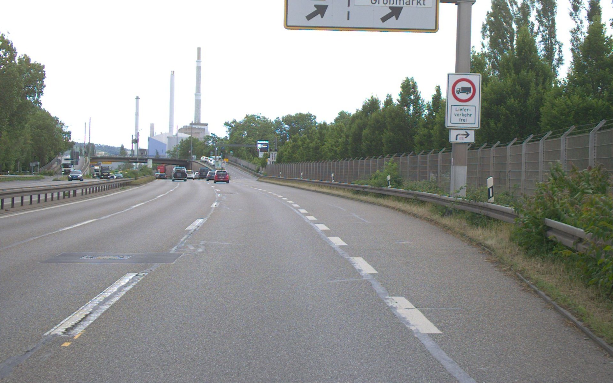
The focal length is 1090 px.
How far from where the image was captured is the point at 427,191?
40127mm

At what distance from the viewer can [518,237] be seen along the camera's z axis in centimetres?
2101

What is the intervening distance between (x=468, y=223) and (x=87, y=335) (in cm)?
1947

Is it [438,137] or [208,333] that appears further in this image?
[438,137]

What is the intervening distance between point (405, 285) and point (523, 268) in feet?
7.79

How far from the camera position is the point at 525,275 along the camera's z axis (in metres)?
15.4

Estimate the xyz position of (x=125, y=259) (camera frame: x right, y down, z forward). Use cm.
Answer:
(-298, 120, 1825)

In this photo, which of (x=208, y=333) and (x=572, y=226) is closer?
(x=208, y=333)

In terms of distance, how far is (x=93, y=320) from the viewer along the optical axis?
11128mm

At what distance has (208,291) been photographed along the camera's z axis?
13.8m

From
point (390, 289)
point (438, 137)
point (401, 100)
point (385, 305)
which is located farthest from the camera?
point (401, 100)

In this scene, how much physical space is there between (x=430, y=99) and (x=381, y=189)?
1382cm

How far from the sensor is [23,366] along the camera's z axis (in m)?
8.42

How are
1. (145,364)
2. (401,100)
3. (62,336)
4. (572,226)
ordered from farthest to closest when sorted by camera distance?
1. (401,100)
2. (572,226)
3. (62,336)
4. (145,364)

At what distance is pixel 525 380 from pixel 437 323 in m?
2.99

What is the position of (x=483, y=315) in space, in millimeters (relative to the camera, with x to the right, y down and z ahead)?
(1878, 1328, 11462)

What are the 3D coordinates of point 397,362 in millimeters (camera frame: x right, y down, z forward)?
(747, 1389, 8773)

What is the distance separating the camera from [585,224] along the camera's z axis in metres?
13.9

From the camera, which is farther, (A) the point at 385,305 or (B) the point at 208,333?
(A) the point at 385,305

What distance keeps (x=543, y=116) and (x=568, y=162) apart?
19918 mm

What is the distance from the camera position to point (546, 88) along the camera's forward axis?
40.8m

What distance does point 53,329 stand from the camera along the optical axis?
10.5m

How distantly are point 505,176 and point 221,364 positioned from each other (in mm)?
22251
